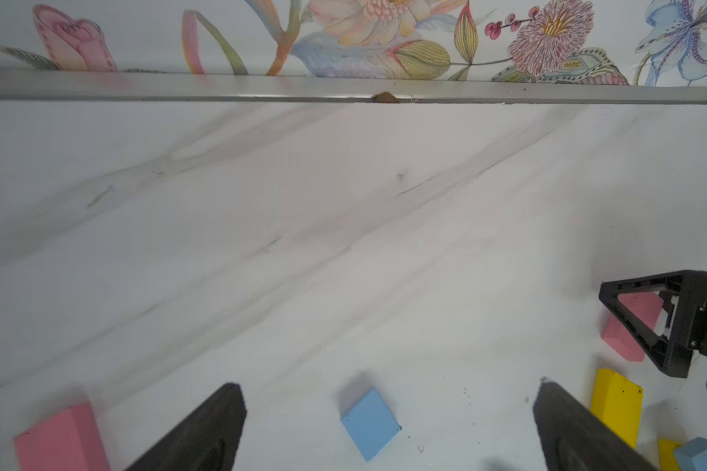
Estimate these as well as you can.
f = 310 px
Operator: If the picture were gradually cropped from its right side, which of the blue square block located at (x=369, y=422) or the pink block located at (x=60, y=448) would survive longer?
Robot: The pink block
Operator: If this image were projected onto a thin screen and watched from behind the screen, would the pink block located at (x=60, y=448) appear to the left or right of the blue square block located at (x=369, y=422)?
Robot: Right
